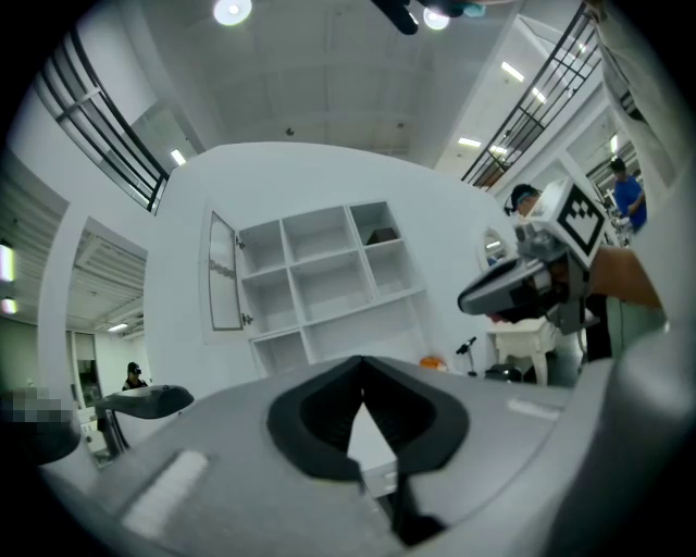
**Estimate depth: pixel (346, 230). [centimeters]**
107.1

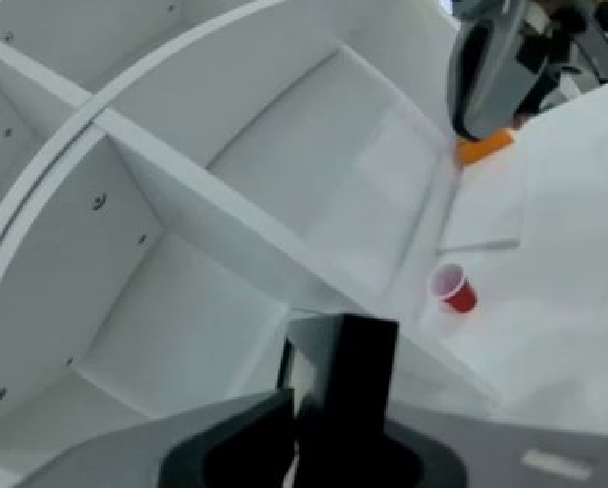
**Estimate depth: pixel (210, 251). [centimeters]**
29.5

